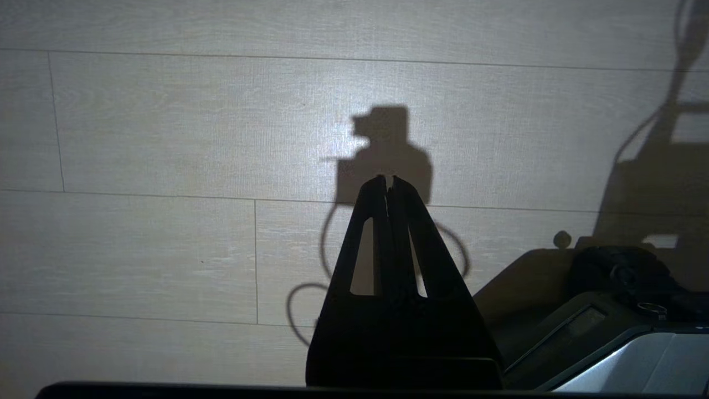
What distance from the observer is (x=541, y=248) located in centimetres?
52.6

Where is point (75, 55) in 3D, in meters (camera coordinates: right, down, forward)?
(-0.387, -0.207, 0.493)

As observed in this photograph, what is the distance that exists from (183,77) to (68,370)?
51.5cm

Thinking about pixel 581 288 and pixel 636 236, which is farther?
pixel 636 236

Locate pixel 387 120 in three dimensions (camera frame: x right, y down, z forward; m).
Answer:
(0.045, -0.116, 0.498)

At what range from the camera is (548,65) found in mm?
480

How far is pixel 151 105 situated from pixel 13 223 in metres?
0.293

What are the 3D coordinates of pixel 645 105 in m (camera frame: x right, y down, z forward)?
(0.400, -0.136, 0.487)

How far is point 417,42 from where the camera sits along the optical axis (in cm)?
47.9

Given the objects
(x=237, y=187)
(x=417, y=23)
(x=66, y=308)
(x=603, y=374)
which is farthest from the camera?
(x=66, y=308)

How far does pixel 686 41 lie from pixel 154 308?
84.7 cm

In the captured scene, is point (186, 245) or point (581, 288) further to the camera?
point (186, 245)

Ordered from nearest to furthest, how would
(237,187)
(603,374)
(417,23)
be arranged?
(603,374) → (417,23) → (237,187)

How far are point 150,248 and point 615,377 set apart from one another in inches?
23.05

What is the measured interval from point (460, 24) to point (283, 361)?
0.558 m

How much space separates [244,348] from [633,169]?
2.094 ft

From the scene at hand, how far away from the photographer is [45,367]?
0.586 m

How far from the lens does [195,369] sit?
576mm

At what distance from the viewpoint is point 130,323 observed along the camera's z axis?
56.6cm

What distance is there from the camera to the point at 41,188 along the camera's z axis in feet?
1.745

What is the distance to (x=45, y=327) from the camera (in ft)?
1.880

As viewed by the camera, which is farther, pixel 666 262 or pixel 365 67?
pixel 666 262

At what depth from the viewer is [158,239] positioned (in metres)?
0.538
